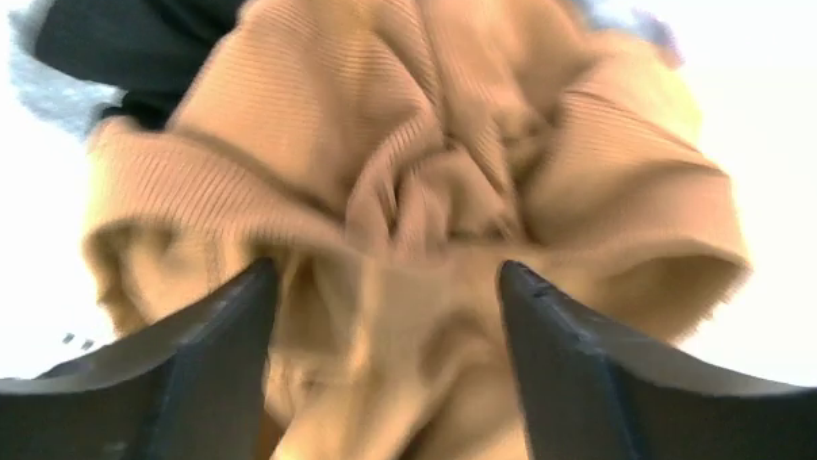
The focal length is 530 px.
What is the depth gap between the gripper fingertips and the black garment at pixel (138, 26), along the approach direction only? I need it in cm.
9.7 centimetres

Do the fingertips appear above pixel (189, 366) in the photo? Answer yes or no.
Yes

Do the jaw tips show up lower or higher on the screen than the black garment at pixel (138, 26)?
Lower

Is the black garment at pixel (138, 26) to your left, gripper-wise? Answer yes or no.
Yes

